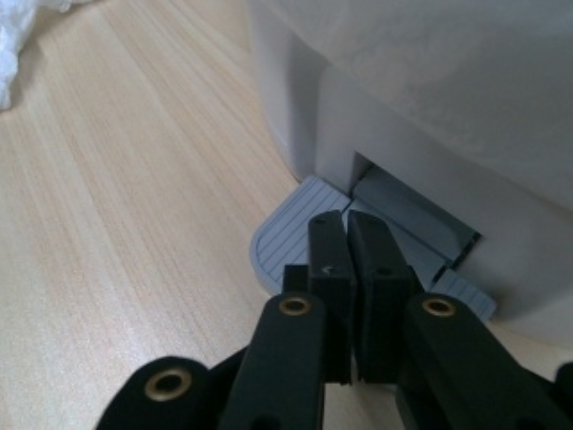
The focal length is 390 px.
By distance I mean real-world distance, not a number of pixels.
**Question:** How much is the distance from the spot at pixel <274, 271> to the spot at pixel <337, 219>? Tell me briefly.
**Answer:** Just about 2.0 centimeters.

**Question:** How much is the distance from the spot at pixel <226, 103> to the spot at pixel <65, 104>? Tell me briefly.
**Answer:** Just about 6.6 centimeters.

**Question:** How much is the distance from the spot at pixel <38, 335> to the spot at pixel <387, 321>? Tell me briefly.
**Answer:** Just about 10.3 centimeters.

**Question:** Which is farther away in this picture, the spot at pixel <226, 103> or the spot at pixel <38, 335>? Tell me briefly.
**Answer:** My answer is the spot at pixel <226, 103>.

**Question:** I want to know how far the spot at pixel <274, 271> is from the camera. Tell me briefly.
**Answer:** Maybe 9.5 centimeters.

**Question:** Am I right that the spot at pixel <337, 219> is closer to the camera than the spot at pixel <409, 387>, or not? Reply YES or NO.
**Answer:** NO

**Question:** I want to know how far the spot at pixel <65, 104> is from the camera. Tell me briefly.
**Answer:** I'd estimate 16.2 centimeters.

